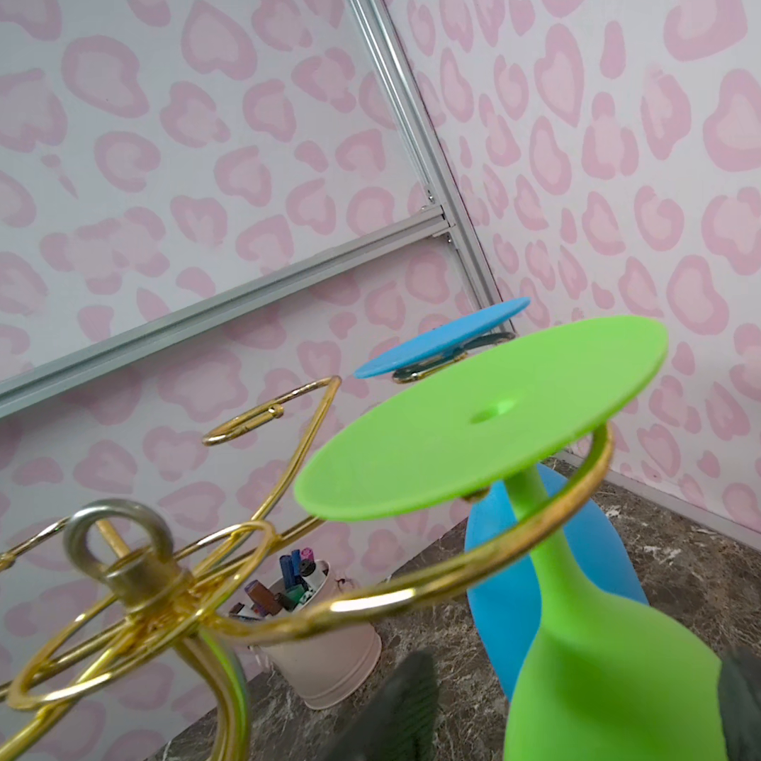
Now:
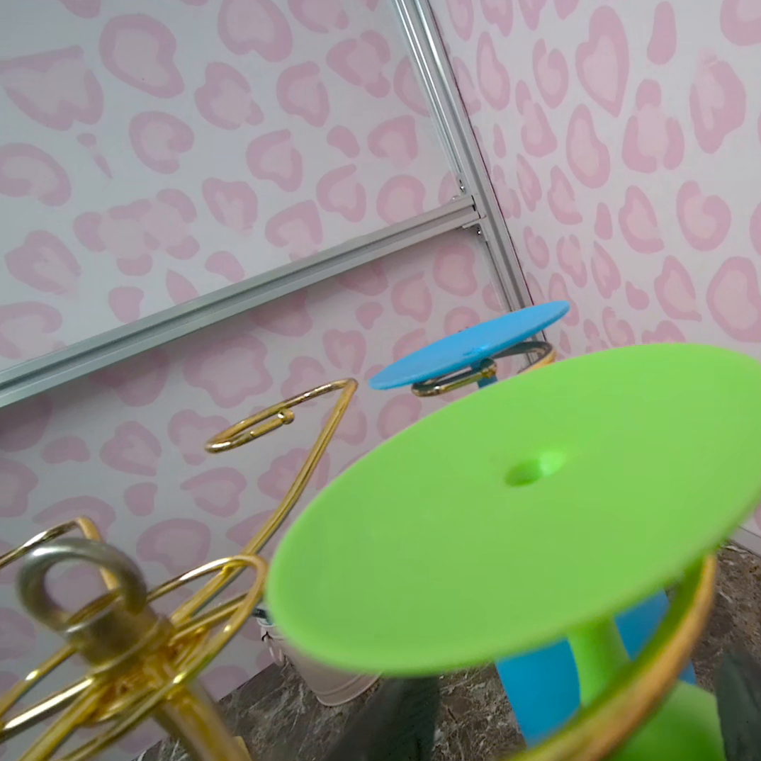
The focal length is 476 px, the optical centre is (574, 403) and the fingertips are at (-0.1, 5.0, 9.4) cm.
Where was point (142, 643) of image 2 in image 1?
[170, 587]
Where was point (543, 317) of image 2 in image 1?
[508, 309]
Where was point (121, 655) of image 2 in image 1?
[153, 597]
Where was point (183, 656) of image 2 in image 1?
[204, 600]
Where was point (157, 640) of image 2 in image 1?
[182, 586]
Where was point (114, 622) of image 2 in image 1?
[146, 570]
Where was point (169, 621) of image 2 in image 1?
[191, 573]
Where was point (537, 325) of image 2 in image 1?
[503, 315]
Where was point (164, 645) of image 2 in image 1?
[187, 591]
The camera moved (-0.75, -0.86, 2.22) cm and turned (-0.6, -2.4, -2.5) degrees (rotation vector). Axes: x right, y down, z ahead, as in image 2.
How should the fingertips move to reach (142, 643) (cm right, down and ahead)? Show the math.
In image 1: (170, 587)
Lens distortion: small
Without the rotation = (170, 587) rotated by (0.6, 2.4, 2.5) degrees = (197, 559)
Disparity in y = 559 − 643 = -84 px
Pixels from centre = 559 − 403 = 156 px
Depth = (focal length × move down − pixels from centre × move ahead) ÷ disparity = (476 × (-0.86) − 156 × 2.22) ÷ (-84) = (-409.36 − 346.32) ÷ (-84) = -755.68 ÷ (-84) = 9.0 cm
Right of the camera ≈ -8.2 cm
Down from the camera ≈ 4.2 cm
Offset = (right, down, depth) − fingertips = (-8.2, 4.2, 9.0) − (-0.1, 5.0, 9.4) = (-8.1, -0.8, -0.4) cm
Would closing now pinch that exact spot? no
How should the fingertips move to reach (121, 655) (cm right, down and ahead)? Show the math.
In image 1: (153, 597)
Lens distortion: small
Without the rotation = (153, 597) rotated by (0.6, 2.4, 2.5) degrees = (181, 567)
Disparity in y = 567 − 655 = -88 px
Pixels from centre = 567 − 403 = 164 px
Depth = (focal length × move down − pixels from centre × move ahead) ÷ disparity = (476 × (-0.86) − 164 × 2.22) ÷ (-88) = (-409.36 − 364.08) ÷ (-88) = -773.44 ÷ (-88) = 8.8 cm
Right of the camera ≈ -8.4 cm
Down from the camera ≈ 4.3 cm
Offset = (right, down, depth) − fingertips = (-8.4, 4.3, 8.8) − (-0.1, 5.0, 9.4) = (-8.3, -0.7, -0.6) cm
Would closing now pinch that exact spot? no
